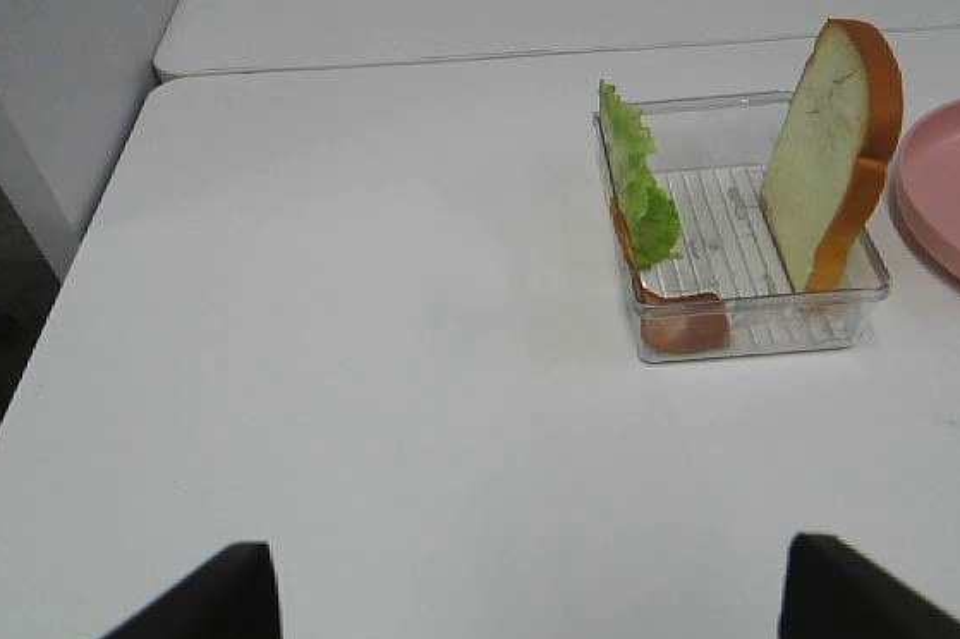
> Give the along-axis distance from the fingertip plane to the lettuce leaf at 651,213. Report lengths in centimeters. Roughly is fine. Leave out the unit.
38
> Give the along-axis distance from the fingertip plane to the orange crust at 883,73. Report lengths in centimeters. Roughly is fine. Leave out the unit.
33
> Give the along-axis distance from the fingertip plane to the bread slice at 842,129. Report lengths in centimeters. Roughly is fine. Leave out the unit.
35
